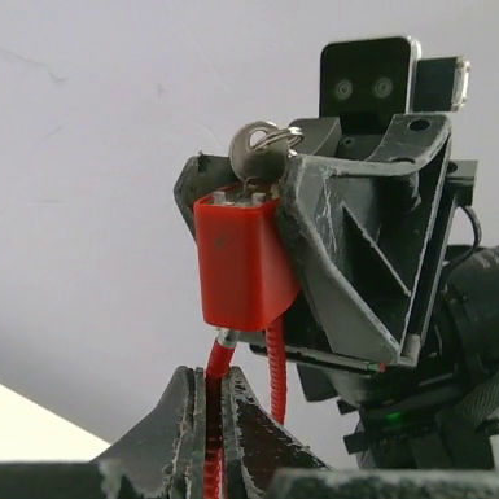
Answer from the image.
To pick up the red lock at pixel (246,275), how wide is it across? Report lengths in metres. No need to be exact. About 0.02 m
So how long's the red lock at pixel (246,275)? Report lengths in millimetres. About 34 mm
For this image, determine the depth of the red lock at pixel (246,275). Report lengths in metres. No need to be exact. About 0.11 m
